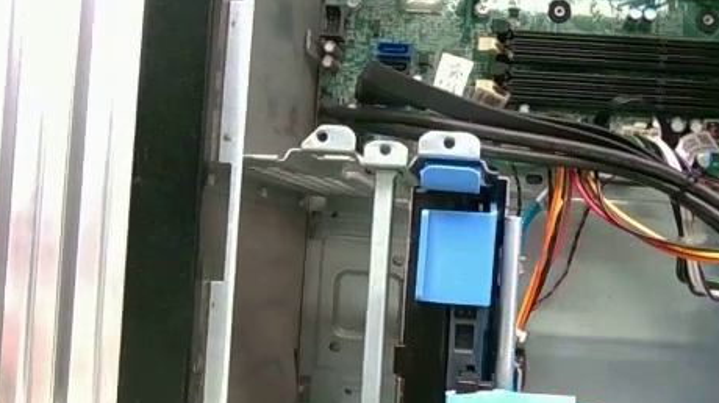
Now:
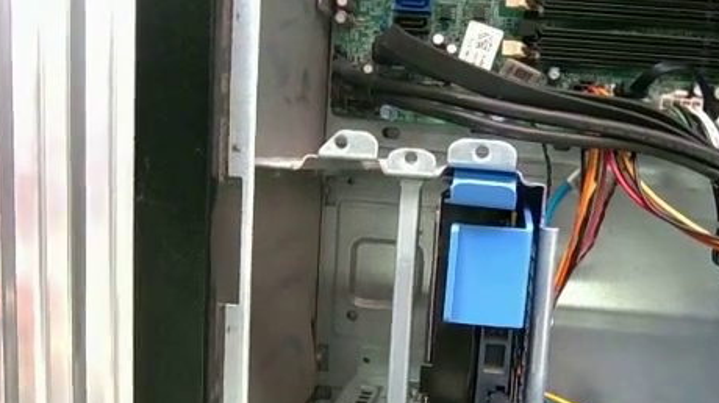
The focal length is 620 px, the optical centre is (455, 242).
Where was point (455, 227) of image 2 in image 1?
[425, 212]
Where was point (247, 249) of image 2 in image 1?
[233, 230]
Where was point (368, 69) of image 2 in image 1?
[351, 106]
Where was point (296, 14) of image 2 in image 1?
[286, 54]
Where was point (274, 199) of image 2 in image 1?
[262, 218]
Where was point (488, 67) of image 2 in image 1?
[460, 93]
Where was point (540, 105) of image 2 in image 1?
[508, 127]
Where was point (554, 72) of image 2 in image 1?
[523, 108]
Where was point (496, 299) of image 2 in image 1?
[464, 278]
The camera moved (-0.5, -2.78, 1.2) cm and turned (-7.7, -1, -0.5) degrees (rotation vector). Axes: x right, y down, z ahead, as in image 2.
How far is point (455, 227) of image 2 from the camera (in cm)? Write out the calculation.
In image 1: (425, 212)
Lens distortion: small
Corrected for the turn = (425, 212) rotated by (7.7, 1, 0.5) degrees = (436, 127)
Parallax in y = 127 - 227 = -100 px
Pixels from centre = 127 - 242 = -115 px
Depth = (focal length · move down - pixels from centre · move ahead) / parallax = (620 · (-2.78) - (-115) · 1.2) / (-100) = (-1723.6 - (-138)) / (-100) = -1585.6 / (-100) = 15.9 cm
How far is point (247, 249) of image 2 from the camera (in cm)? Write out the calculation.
In image 1: (233, 230)
Lens distortion: small
Corrected for the turn = (233, 230) rotated by (7.7, 1, 0.5) degrees = (243, 144)
Parallax in y = 144 - 249 = -105 px
Pixels from centre = 144 - 242 = -98 px
Depth = (focal length · move down - pixels from centre · move ahead) / parallax = (620 · (-2.78) - (-98) · 1.2) / (-105) = (-1723.6 - (-117.6)) / (-105) = -1606 / (-105) = 15.3 cm
